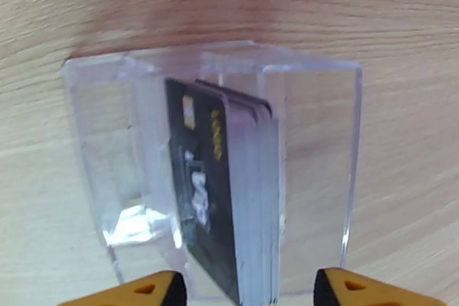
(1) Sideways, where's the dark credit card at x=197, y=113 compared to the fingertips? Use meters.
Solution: Close to 0.019 meters left.
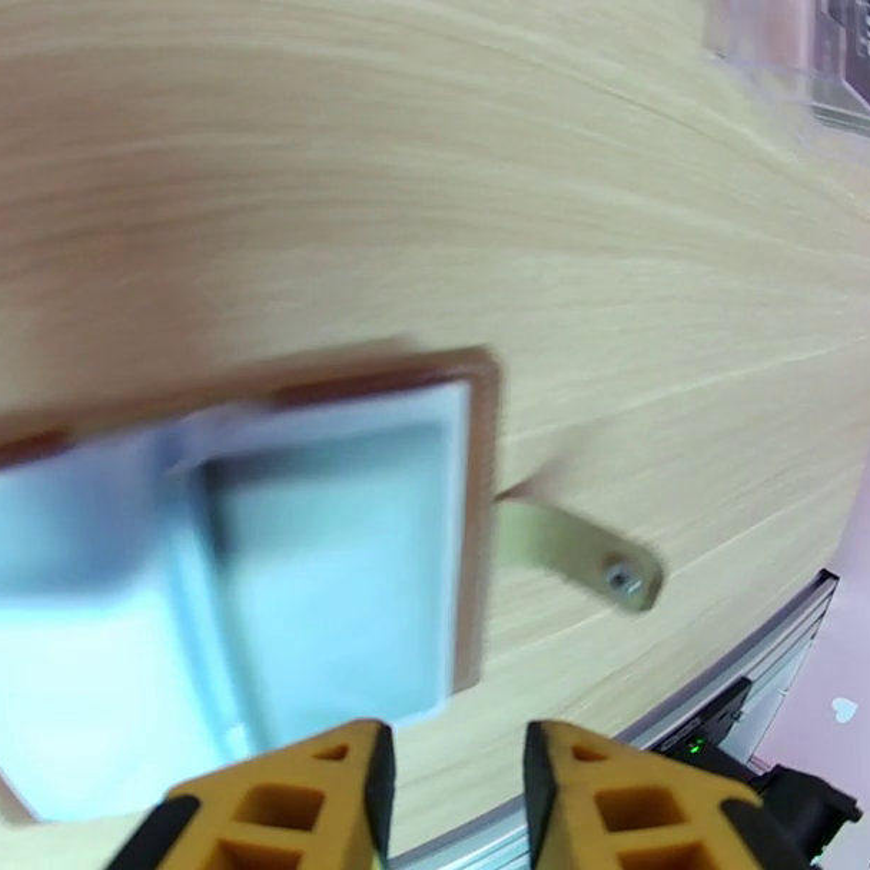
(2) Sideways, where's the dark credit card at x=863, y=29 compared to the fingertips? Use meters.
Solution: Close to 0.169 meters right.
